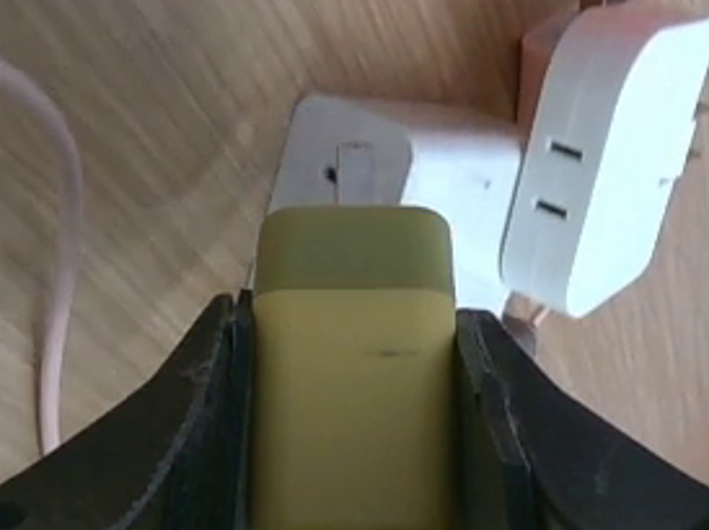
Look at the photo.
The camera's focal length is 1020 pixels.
Prompt: Roughly how far is the spot at pixel column 319, row 456 from the spot at pixel column 270, row 68 in the actual scene?
(A) 0.053m
(B) 0.081m
(C) 0.034m
(D) 0.022m
Response: B

Prompt: Depth-wise, which is further back, the spot at pixel column 368, row 53 or the spot at pixel column 655, row 259?
(A) the spot at pixel column 368, row 53
(B) the spot at pixel column 655, row 259
Response: B

Prompt: Who's farther from the camera here, the spot at pixel column 319, row 456 or the spot at pixel column 542, row 502?
(A) the spot at pixel column 319, row 456
(B) the spot at pixel column 542, row 502
Response: A

Prompt: Tell me the distance from the camera to the spot at pixel column 270, row 68.
(A) 0.180m
(B) 0.357m
Response: A

Prompt: What's the depth to the spot at pixel column 187, row 296?
(A) 0.376m
(B) 0.187m
Response: B

Prompt: So how far away from us is the spot at pixel column 567, row 109 in this picture?
(A) 0.291m
(B) 0.196m
Response: B

